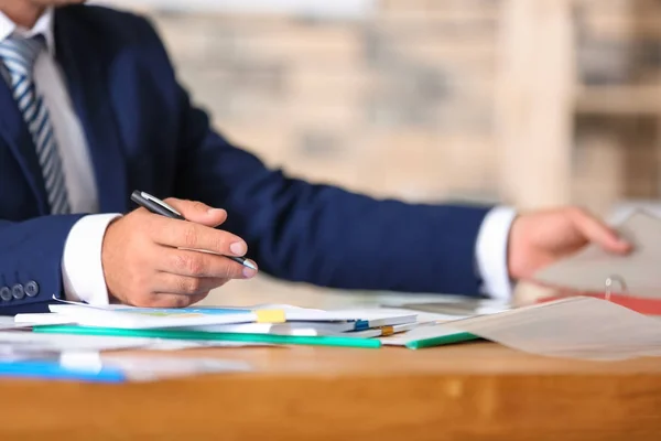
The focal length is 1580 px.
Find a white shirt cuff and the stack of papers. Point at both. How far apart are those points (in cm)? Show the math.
White shirt cuff: pixel (495, 253), depth ~ 190.7 cm
Stack of papers: pixel (226, 324), depth ~ 125.5 cm
Gap across the image ~ 28.5 cm
Depth gap = 190.7 - 125.5 = 65.2 cm
Total distance = sqrt(gap across the image**2 + depth gap**2) = sqrt(28.5**2 + 65.2**2) = 71.2 cm
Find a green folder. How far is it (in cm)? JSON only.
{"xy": [212, 335], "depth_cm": 124.9}
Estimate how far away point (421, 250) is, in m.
1.973
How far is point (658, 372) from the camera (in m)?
1.134
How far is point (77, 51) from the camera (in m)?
1.937
